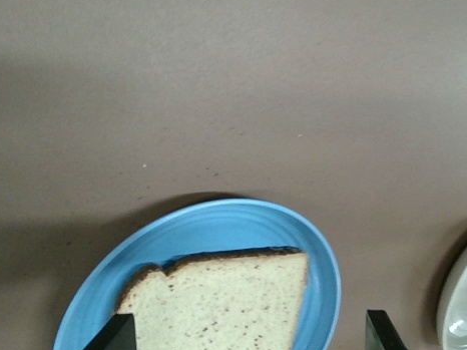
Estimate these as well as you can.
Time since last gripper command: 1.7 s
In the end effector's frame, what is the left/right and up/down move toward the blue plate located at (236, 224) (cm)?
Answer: left 1.9, up 1.9
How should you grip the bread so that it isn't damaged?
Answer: Grip it gently by its edges, using only light force so it doesn't squash or tear.
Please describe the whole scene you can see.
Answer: A slice of bread with a brown crust rests on a blue plate, on a plain greyish-brown surface. Two dark gripper fingertips show at the bottom of the view, and part of a shiny white object is visible at the right edge. A few small specks are scattered on the surface.
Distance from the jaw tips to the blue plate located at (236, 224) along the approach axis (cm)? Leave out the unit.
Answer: 10.5
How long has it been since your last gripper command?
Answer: It has been 1.7 seconds since my last gripper command.
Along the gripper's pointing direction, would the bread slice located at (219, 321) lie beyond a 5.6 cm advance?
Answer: yes
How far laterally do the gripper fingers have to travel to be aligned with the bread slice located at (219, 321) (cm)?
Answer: left 2.9
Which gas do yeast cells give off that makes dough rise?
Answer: Carbon dioxide
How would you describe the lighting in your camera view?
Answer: Rather dim, with soft shadows
